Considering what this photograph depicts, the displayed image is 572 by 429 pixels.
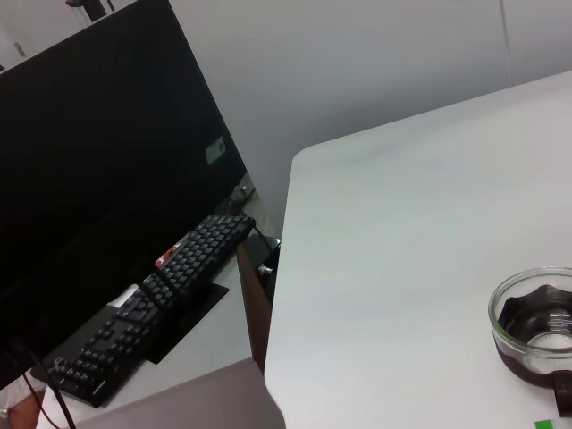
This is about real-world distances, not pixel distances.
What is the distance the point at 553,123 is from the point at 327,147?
0.278 metres

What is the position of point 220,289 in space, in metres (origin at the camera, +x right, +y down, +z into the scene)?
(-0.119, 0.121, 0.914)

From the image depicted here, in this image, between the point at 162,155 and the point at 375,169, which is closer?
the point at 375,169

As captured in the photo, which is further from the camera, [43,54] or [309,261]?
[43,54]

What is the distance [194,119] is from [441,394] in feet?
2.045

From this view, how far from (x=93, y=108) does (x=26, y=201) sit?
0.147m

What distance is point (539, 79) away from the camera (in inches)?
26.66

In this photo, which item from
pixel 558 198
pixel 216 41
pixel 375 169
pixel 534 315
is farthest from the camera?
pixel 216 41

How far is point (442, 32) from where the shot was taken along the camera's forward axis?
70.2 cm

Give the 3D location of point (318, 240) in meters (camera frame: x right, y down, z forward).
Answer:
(0.029, 0.025, 0.573)

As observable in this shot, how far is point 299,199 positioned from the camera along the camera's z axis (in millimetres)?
655

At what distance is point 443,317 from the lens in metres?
0.428

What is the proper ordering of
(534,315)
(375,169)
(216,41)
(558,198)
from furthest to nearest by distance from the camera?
(216,41), (375,169), (558,198), (534,315)

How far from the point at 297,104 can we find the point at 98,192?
1.008ft

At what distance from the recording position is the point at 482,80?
0.732 meters

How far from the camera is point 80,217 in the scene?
736 mm

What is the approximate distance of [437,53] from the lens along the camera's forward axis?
0.719m

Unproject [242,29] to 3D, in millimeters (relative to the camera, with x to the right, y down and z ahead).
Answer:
(-66, -257, 741)

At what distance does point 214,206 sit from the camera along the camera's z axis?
37.36 inches

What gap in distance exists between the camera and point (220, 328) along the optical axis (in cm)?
83.5

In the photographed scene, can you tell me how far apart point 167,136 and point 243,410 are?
430 mm

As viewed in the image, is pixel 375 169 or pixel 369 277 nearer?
pixel 369 277

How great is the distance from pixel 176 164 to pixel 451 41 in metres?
0.441
